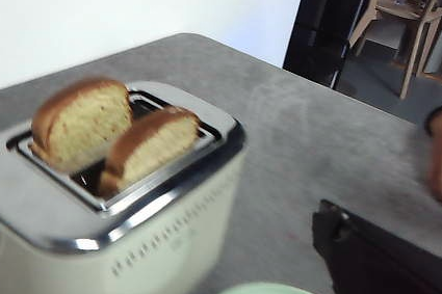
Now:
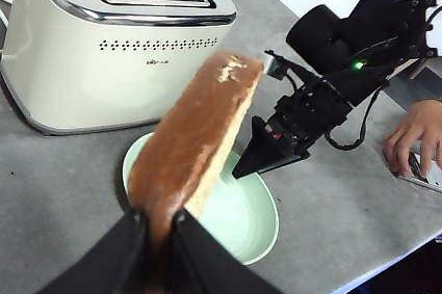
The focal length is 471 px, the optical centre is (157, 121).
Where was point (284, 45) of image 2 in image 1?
[266, 100]
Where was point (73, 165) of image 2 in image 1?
out of view
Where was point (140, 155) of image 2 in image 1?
moved
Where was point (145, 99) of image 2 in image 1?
[177, 279]
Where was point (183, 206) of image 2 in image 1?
moved
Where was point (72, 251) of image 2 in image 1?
out of view
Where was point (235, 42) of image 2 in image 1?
hidden
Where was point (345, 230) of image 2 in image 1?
out of view
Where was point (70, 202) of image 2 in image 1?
out of view
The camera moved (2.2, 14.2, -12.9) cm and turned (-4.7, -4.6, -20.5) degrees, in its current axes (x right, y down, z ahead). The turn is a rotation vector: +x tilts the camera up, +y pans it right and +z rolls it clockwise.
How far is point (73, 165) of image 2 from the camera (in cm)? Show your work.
Same point in image 1: out of view, so can't triangulate
Depth ≈ 53.7 cm
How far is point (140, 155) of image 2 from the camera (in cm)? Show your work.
Same point in image 1: it moved, so can't triangulate
Depth ≈ 12.9 cm
